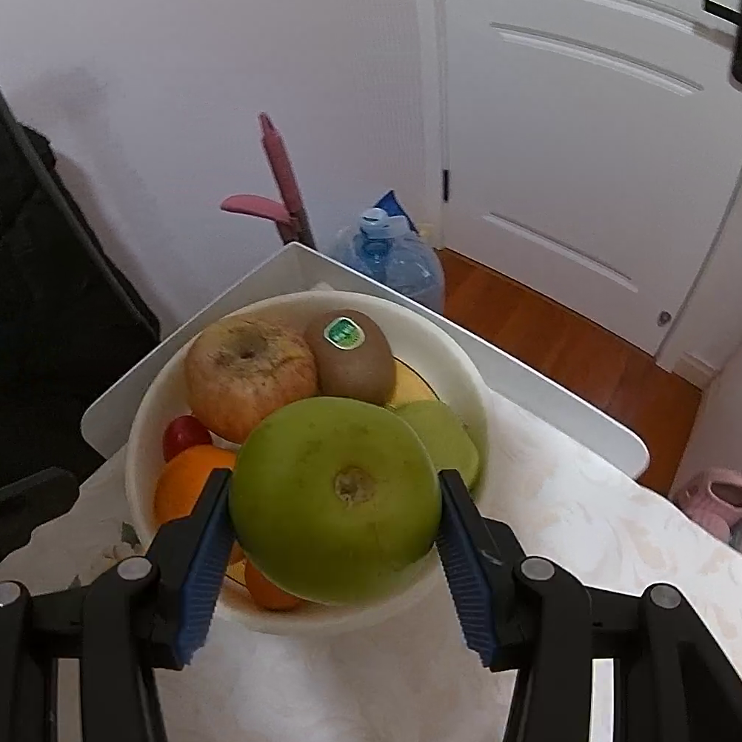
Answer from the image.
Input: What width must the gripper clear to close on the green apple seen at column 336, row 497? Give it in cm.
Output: 4.7 centimetres
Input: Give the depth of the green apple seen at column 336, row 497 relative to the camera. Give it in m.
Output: 0.089 metres
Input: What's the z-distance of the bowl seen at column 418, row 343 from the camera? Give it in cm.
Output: 26.5 centimetres
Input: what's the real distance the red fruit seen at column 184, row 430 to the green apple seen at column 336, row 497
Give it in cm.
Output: 16.7 centimetres
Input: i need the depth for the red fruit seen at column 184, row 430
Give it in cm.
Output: 23.6 centimetres
